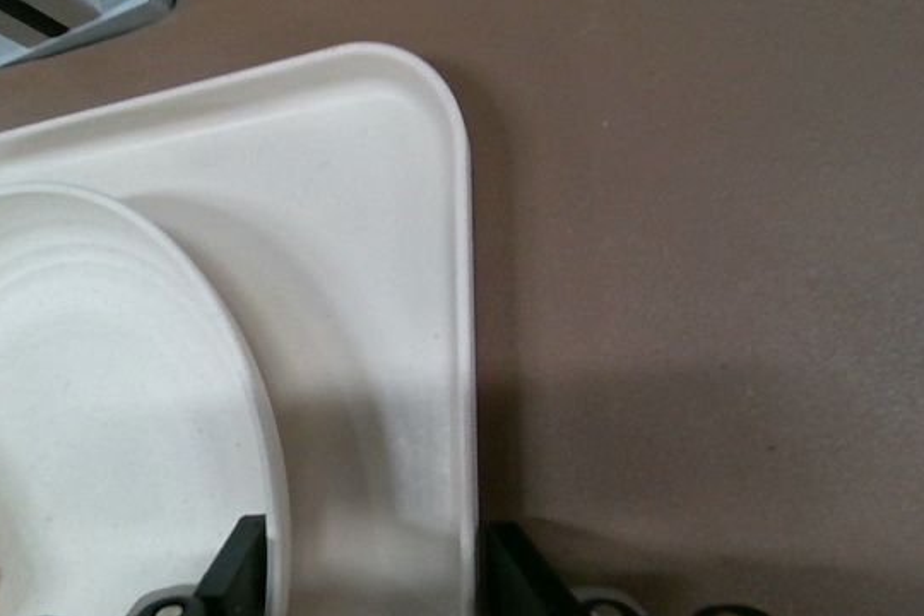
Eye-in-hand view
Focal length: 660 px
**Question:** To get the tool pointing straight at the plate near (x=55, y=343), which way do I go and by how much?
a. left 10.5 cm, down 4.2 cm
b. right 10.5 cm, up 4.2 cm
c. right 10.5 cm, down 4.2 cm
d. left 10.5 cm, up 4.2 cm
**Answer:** d

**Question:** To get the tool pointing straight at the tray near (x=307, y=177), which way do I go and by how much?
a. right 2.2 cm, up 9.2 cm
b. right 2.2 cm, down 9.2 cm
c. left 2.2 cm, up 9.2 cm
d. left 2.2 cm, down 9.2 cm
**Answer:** c

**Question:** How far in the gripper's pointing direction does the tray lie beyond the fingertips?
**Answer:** 3.3 cm

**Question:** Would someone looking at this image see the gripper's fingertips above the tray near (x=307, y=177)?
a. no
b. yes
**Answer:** a

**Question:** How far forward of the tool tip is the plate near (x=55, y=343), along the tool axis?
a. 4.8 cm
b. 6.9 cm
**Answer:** a

